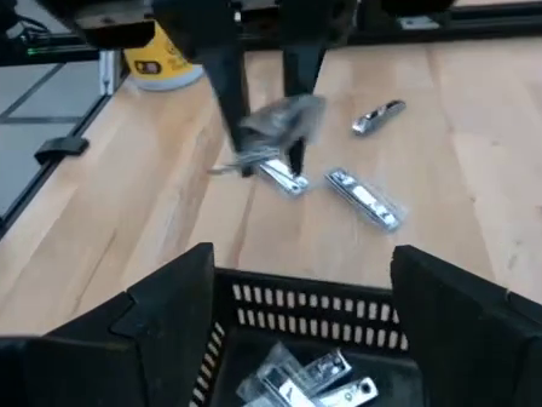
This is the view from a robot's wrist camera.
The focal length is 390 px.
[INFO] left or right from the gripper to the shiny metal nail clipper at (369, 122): Right
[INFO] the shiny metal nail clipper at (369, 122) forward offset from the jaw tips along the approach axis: 29.8 cm
